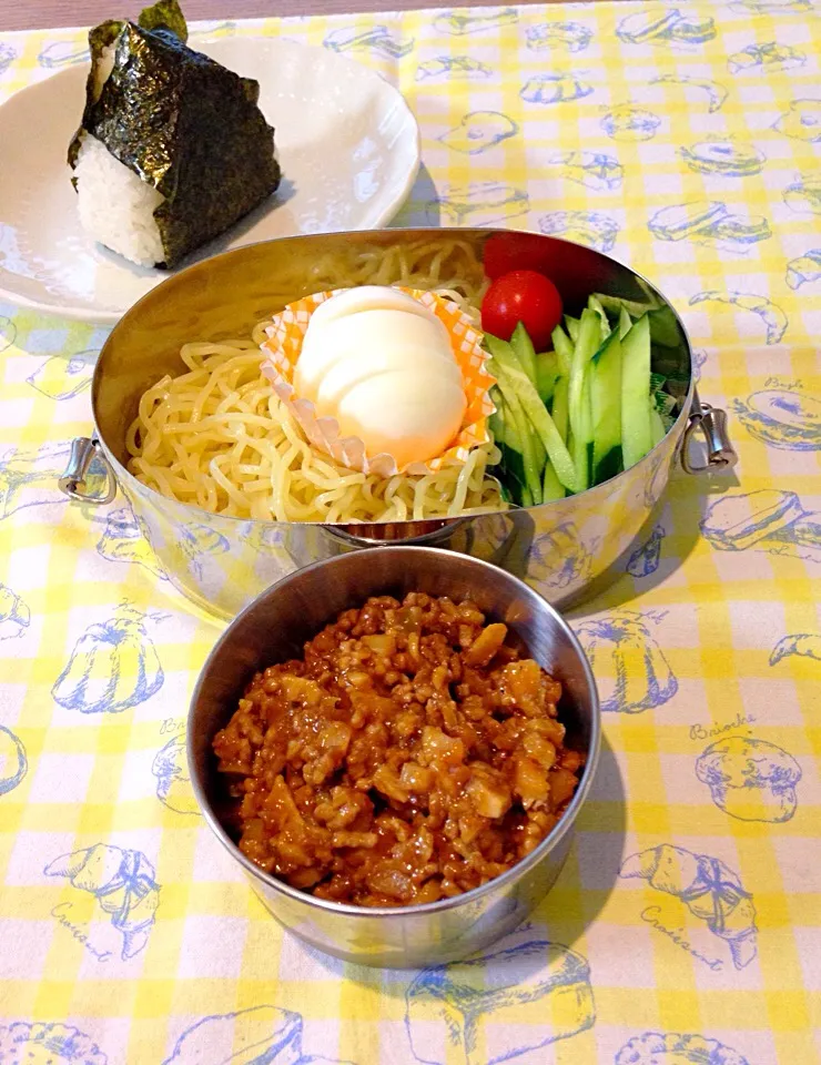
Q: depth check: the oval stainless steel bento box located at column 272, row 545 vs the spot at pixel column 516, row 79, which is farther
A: spot at pixel column 516, row 79
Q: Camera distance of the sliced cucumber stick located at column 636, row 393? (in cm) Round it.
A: 38
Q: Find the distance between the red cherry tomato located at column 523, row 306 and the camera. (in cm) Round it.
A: 40
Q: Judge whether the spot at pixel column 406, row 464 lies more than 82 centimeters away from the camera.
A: No
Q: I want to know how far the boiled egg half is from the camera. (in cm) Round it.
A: 37
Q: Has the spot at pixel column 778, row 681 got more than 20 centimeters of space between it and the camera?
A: Yes
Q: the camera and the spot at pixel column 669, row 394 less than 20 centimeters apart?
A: No
